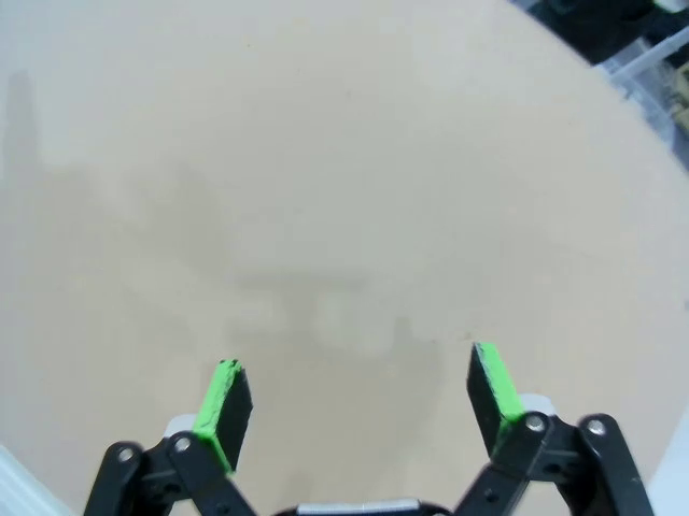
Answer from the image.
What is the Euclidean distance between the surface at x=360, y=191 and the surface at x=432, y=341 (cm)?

11.3 centimetres

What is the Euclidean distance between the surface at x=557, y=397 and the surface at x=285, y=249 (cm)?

23.5 centimetres

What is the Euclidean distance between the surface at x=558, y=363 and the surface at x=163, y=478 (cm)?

28.4 centimetres

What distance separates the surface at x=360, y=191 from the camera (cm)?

26.3 centimetres

